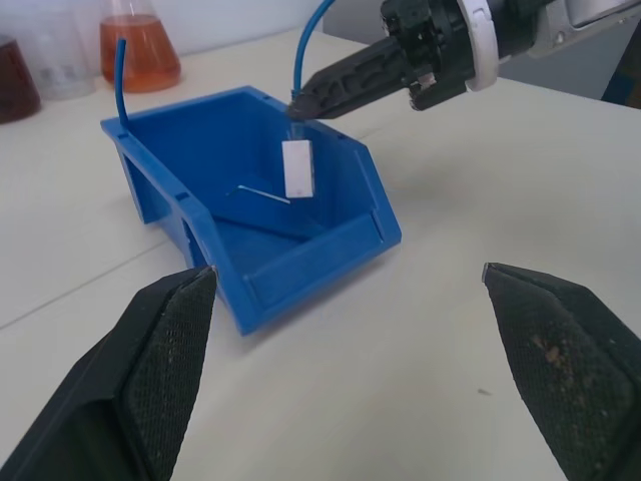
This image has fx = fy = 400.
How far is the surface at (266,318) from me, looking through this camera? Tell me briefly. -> Close to 22.3 cm.
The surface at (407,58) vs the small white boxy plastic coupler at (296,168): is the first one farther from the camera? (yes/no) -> No
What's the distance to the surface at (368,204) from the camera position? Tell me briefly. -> Roughly 27.2 cm from the viewpoint.
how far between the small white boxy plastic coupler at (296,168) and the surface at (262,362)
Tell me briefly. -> Somewhere around 13.1 cm.
